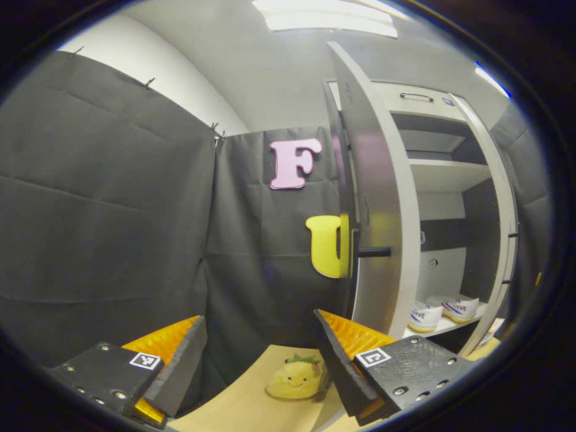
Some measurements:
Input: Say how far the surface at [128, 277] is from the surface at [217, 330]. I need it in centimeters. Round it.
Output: approx. 63cm
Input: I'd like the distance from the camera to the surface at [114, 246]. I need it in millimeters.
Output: approx. 483mm
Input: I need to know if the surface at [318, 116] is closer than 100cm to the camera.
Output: no
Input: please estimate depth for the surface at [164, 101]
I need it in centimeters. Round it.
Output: approx. 70cm
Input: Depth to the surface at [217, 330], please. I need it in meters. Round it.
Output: approx. 0.88m
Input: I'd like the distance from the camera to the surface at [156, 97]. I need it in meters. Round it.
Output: approx. 0.65m
